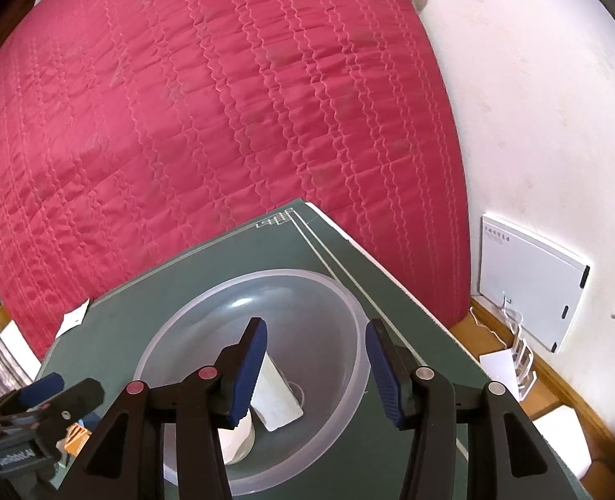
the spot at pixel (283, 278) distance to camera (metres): 0.264
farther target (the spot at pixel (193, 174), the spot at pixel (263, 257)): spot at pixel (193, 174)
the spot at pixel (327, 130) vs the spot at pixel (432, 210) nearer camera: spot at pixel (327, 130)
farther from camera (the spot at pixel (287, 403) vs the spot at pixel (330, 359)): spot at pixel (330, 359)
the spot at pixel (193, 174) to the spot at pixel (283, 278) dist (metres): 0.378
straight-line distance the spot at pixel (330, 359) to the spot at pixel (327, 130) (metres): 0.493
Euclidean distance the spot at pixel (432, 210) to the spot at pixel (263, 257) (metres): 0.515
